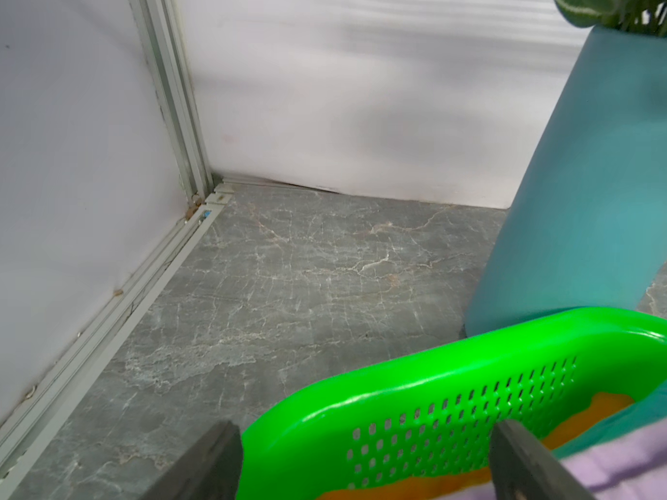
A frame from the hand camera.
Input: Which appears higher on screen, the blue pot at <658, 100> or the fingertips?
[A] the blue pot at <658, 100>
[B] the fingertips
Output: [A]
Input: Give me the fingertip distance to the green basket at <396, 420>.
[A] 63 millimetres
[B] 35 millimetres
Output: [A]
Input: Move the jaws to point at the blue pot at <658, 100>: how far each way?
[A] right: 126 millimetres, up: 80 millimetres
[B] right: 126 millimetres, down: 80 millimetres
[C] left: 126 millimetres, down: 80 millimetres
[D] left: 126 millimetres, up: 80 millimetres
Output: [A]
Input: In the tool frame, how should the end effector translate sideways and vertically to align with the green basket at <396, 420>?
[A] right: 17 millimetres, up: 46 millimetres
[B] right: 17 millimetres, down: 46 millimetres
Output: [B]
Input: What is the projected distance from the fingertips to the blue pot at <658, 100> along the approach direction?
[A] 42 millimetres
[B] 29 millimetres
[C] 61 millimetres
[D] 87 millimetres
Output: [D]
